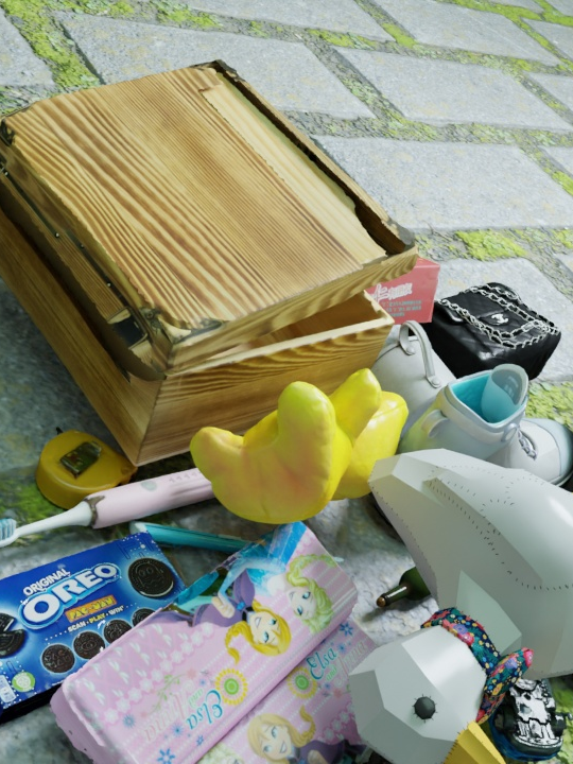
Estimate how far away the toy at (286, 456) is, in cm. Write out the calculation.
Edge pixels: (216, 497), (405, 401)
True span ~ 15.7 cm
Apparent span = sqrt((405 - 216)**2 + (497 - 401)**2) = 212 px
Focal length ~ 970 px
Depth = focal length * true span / apparent span = 970 * 15.7 / 212 = 71.8 cm
